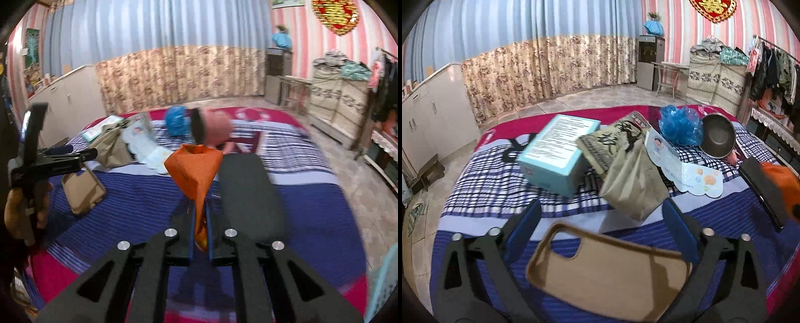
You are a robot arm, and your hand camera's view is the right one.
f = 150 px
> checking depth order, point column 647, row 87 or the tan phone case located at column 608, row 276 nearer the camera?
the tan phone case located at column 608, row 276
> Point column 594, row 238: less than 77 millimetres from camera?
no
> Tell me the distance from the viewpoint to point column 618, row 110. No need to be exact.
about 309 millimetres
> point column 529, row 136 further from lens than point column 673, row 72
no
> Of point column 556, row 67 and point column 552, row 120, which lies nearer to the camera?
point column 552, row 120
